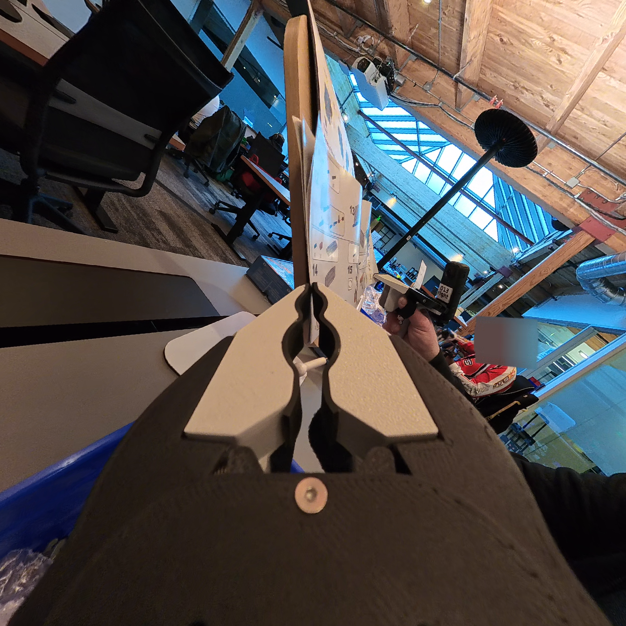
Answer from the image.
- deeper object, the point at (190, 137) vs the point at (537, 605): point at (190, 137)
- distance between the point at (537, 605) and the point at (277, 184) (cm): 319.4
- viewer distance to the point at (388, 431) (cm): 6.4
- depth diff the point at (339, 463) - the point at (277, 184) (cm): -250.5
